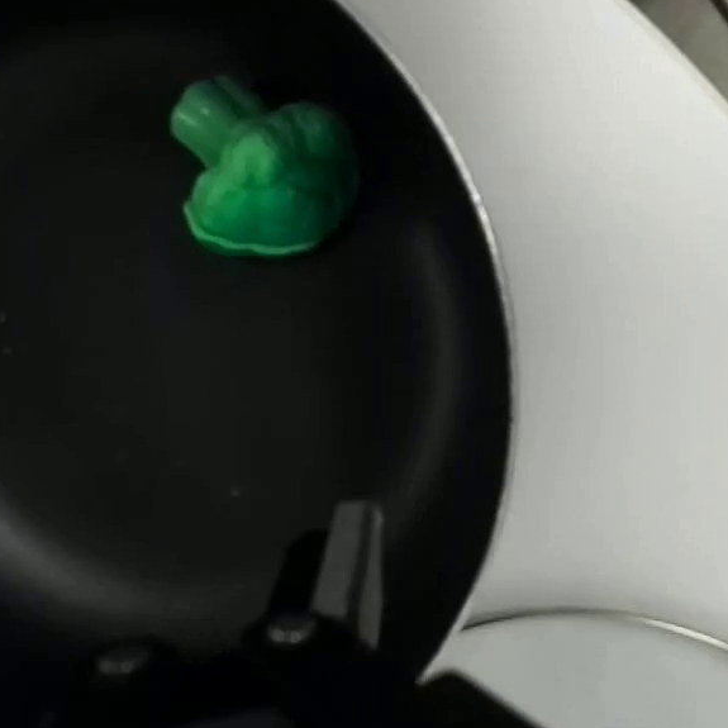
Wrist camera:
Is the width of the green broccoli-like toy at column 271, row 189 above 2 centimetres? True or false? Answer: True
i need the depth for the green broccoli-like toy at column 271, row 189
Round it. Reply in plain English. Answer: The distance between the lens and the green broccoli-like toy at column 271, row 189 is 27 centimetres.
